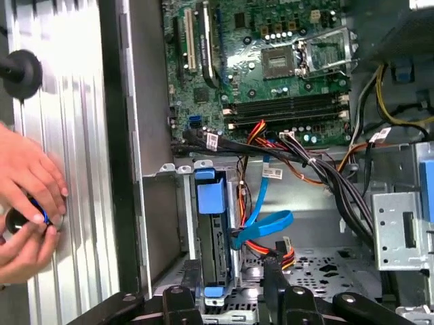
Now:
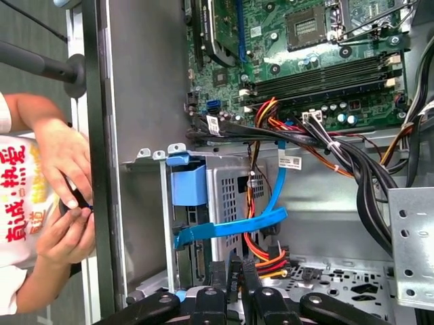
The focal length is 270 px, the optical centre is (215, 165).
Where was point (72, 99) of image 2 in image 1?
[14, 99]
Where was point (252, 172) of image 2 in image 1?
[241, 182]
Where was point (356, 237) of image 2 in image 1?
[314, 231]
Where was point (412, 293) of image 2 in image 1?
[387, 261]
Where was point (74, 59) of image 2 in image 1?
[18, 55]
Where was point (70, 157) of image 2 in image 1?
[25, 165]
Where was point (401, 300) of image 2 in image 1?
[380, 266]
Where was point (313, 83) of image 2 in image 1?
[284, 108]
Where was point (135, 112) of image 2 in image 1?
hidden
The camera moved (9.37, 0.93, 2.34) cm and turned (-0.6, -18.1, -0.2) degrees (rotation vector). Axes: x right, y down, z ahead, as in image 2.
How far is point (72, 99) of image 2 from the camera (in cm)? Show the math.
In image 1: (14, 99)
Lens distortion: small
Corrected for the turn = (14, 99) rotated by (0.6, 18.1, 0.2) degrees = (124, 106)
Shift in x = 124 − 72 = 52 px
Pixels from centre = 124 − 215 = -91 px
Depth = (focal length × move right − pixels from centre × move ahead) ÷ shift = (270 × 9.37 − (-91) × 2.34) ÷ 52 = (2529.9 − (-212.94)) ÷ 52 = 2742.84 ÷ 52 = 52.7 cm
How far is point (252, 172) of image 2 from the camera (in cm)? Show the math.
In image 1: (241, 182)
Lens distortion: small
Corrected for the turn = (241, 182) rotated by (0.6, 18.1, 0.2) degrees = (333, 181)
Shift in x = 333 − 252 = 81 px
Pixels from centre = 333 − 215 = 118 px
Depth = (focal length × move right − pixels from centre × move ahead) ÷ shift = (270 × 9.37 − 118 × 2.34) ÷ 81 = (2529.9 − 276.12) ÷ 81 = 2253.78 ÷ 81 = 27.8 cm
